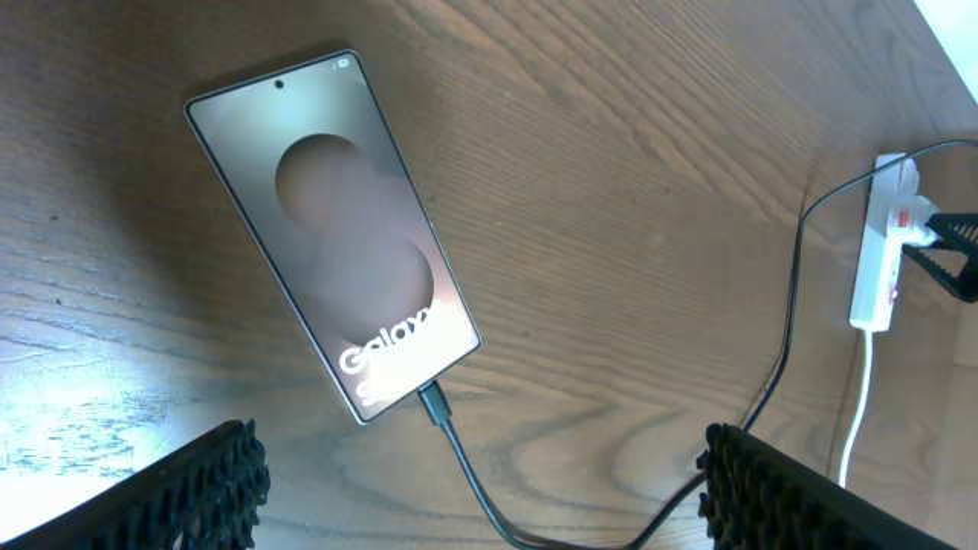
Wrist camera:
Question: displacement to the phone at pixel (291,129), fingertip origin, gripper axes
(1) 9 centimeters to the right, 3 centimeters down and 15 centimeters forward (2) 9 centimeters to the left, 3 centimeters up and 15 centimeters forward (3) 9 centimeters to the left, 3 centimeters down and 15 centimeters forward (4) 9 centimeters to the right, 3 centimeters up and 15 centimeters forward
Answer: (2) 9 centimeters to the left, 3 centimeters up and 15 centimeters forward

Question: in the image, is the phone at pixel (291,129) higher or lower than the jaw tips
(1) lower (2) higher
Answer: (2) higher

